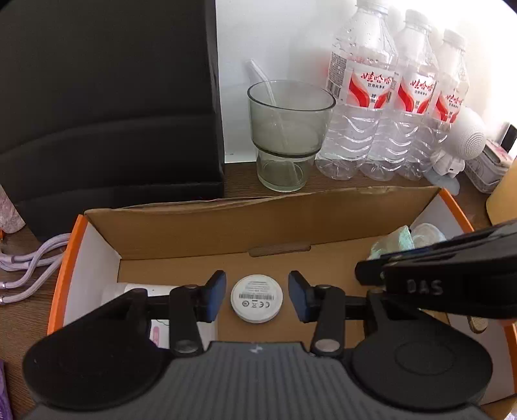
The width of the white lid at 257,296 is 40 mm.
